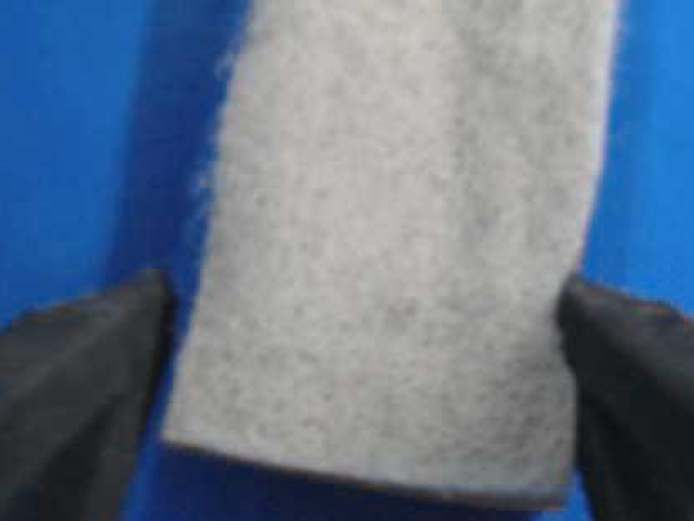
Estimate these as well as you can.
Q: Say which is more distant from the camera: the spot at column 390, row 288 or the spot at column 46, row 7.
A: The spot at column 46, row 7
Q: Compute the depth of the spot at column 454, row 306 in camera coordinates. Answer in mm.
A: 143mm
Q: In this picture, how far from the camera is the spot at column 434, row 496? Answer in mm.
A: 142mm
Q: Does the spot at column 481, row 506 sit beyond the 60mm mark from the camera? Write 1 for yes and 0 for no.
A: 1
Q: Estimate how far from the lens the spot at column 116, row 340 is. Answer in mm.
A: 138mm
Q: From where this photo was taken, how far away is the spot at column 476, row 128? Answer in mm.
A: 145mm
